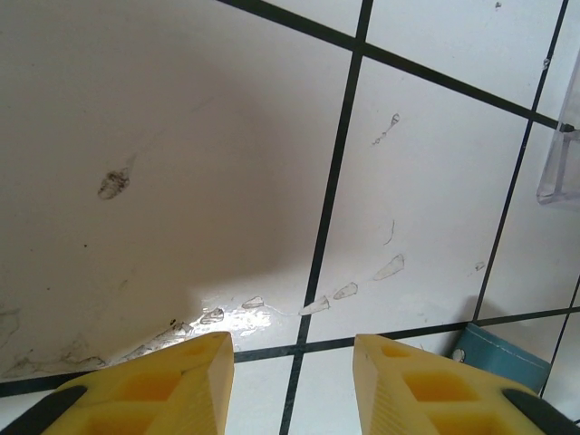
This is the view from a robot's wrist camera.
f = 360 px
Relative to the camera, the spot at x=231, y=307 sits at a depth of 0.108 m.
The distance between the lens and the spot at x=284, y=236 is 0.111 m.
The camera depth at the spot at x=302, y=51 is 0.099 m.
The distance between the lens and the spot at x=313, y=282 is 0.121 m.
From where the picture was taken, the spot at x=165, y=48 is about 0.083 m away.
As for the spot at x=23, y=244 and the spot at x=482, y=111, the farther away is the spot at x=482, y=111.
